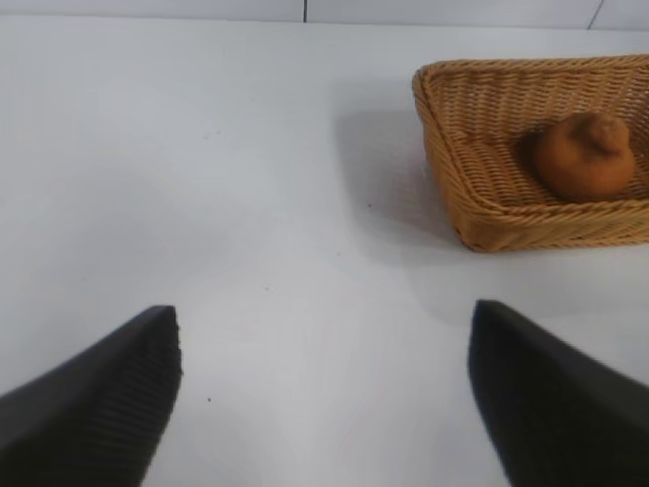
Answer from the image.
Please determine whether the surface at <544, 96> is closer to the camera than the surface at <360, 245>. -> no
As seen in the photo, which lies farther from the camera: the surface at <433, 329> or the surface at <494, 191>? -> Looks like the surface at <494, 191>.
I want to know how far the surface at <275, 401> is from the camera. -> Roughly 36.6 cm from the viewpoint.
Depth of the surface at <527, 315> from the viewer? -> 42.0 cm, roughly.
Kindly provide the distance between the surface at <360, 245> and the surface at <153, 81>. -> roughly 29.7 cm
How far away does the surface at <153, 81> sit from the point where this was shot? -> Its depth is about 56.3 cm.
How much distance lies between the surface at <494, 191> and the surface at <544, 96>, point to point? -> Around 11.6 cm.
